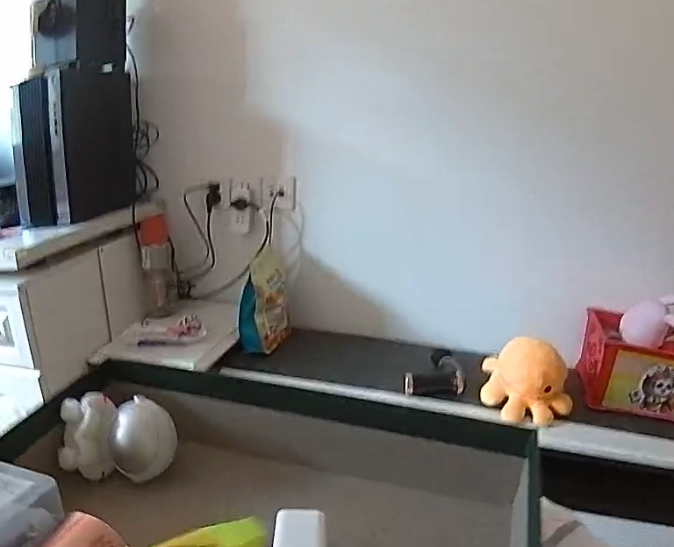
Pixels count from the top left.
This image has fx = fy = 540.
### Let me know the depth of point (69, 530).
19.3 cm.

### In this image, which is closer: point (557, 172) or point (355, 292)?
Point (557, 172).

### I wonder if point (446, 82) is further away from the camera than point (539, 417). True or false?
True.

